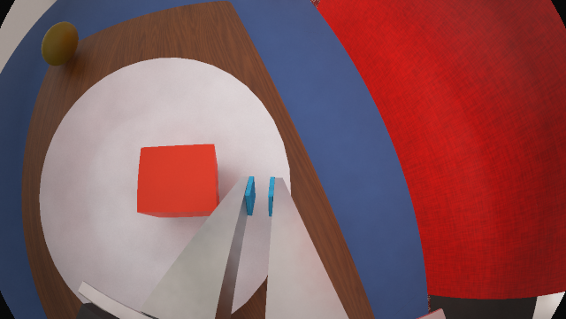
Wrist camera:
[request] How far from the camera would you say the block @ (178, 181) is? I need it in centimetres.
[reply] 8.2 centimetres
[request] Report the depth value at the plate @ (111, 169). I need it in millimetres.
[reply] 101 millimetres
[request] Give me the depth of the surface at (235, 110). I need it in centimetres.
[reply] 12.9 centimetres
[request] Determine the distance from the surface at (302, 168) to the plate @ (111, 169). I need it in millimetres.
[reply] 144 millimetres
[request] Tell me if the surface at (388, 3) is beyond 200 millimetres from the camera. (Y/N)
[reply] Y
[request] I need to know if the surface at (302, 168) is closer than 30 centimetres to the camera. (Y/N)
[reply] Y
